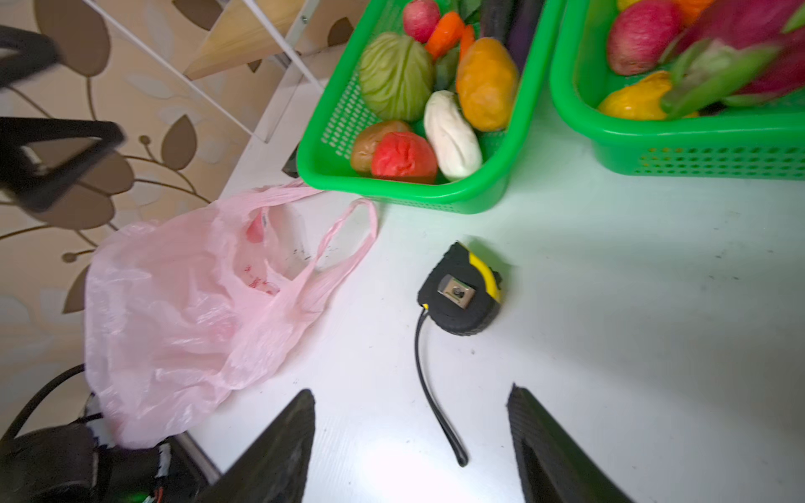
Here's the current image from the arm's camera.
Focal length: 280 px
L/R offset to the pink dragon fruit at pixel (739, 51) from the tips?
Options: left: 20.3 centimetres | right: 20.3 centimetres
right: 20.3 centimetres
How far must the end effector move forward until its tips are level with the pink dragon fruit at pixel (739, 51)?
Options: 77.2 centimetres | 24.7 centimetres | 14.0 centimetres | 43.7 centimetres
14.0 centimetres
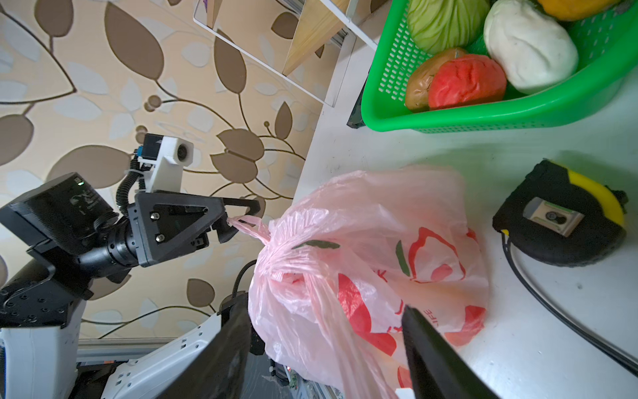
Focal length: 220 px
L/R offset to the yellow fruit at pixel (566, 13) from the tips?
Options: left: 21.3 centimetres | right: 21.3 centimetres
right: 21.3 centimetres
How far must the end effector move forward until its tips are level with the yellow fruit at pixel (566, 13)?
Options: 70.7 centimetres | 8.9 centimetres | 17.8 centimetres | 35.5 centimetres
17.8 centimetres
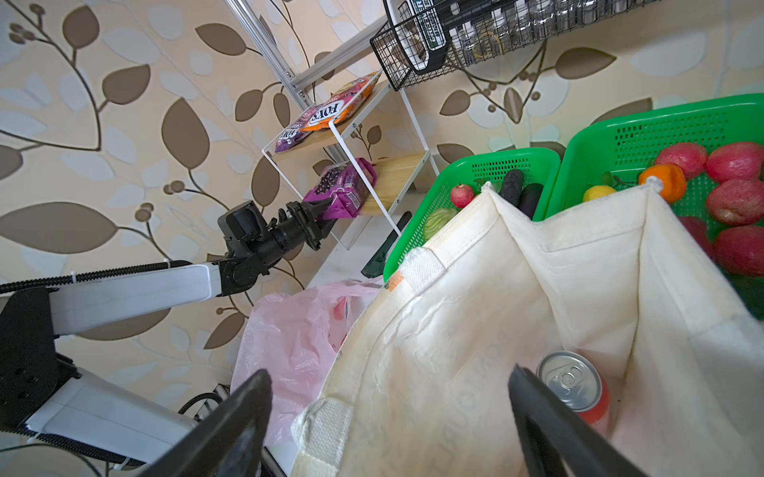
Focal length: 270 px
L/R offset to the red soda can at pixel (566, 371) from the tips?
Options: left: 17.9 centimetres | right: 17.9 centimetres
right: 17.9 centimetres
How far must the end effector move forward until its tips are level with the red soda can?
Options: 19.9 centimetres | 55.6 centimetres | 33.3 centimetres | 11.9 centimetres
11.9 centimetres
